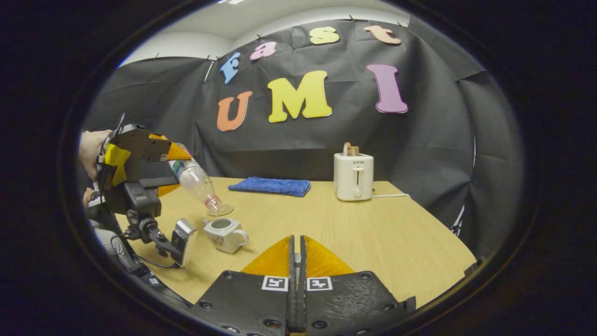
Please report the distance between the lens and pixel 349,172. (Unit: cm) 43.4 cm
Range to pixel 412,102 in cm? 44.7 cm
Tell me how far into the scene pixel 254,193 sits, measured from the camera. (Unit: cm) 58.7 cm
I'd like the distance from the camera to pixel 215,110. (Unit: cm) 88.6 cm
